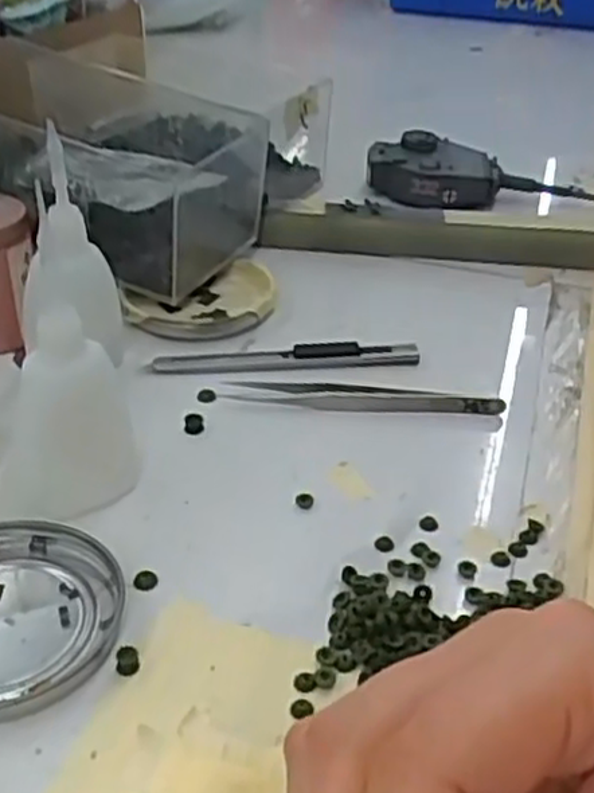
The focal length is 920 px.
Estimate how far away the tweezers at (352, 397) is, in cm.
41.8
